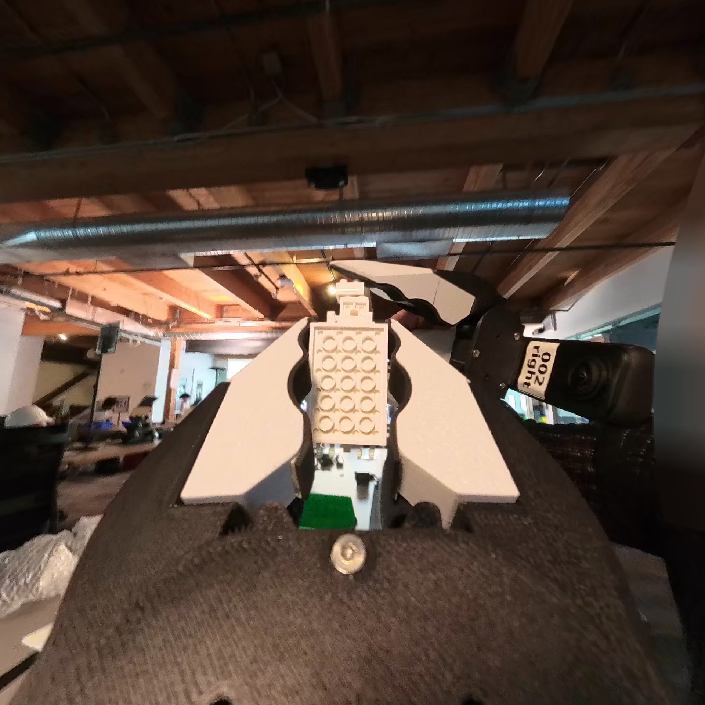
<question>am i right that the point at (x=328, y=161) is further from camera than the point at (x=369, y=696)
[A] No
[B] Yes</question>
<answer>B</answer>
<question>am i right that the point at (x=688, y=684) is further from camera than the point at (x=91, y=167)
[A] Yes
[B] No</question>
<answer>B</answer>
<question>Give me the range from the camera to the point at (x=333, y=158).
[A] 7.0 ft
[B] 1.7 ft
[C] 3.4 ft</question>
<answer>A</answer>
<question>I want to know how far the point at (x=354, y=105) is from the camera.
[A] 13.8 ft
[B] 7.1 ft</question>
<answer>B</answer>
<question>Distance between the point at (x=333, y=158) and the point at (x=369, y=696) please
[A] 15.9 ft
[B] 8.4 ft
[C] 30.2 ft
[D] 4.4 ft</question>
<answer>B</answer>
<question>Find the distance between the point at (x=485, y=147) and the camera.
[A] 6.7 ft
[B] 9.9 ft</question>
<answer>A</answer>
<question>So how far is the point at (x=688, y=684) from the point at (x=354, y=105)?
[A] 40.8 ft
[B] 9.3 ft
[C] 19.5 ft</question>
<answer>B</answer>
